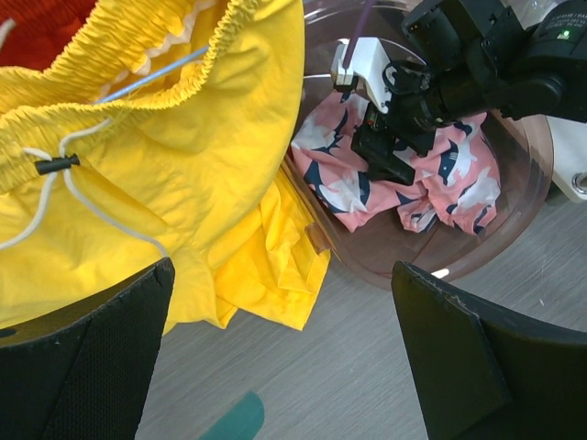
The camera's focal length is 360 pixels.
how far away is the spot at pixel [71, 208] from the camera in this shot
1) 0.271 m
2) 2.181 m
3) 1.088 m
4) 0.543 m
1) 0.271 m
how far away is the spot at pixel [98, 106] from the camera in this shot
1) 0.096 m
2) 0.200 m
2) 0.200 m
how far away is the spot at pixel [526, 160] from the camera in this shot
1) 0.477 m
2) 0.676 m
1) 0.477 m
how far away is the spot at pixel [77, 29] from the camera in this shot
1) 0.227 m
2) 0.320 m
1) 0.227 m
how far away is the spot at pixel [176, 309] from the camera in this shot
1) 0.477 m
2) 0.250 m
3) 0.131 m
1) 0.477 m
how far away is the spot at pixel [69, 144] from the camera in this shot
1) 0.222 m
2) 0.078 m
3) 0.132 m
1) 0.222 m
